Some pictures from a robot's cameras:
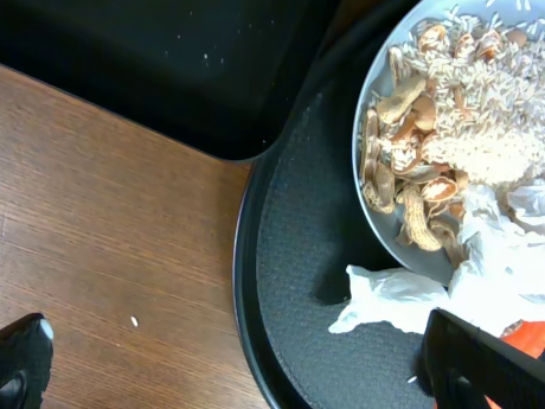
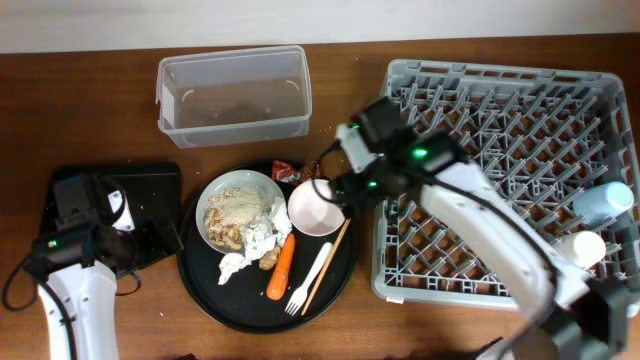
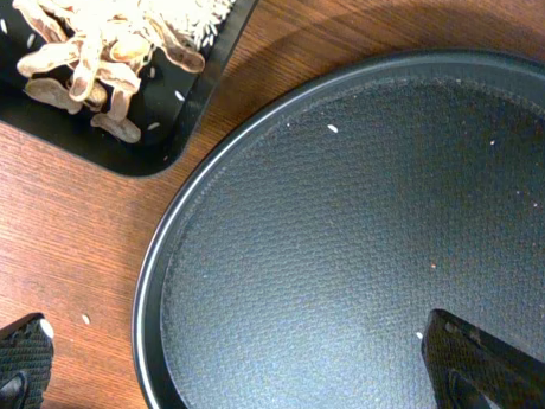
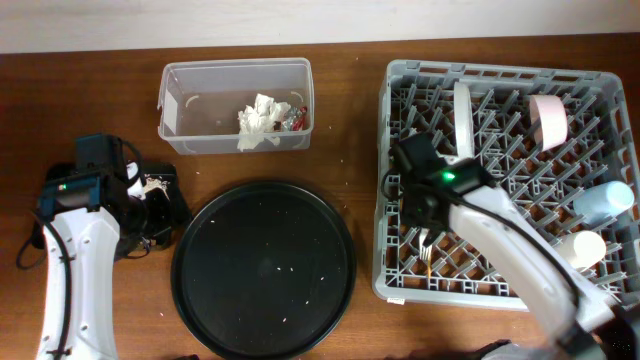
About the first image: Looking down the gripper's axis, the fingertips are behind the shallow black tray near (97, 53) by 6.0 inches.
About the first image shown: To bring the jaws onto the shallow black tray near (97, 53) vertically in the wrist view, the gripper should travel 2.0 inches up.
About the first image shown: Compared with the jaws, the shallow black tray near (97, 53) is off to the left.
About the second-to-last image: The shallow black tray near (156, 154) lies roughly 5.4 inches from the fingertips.
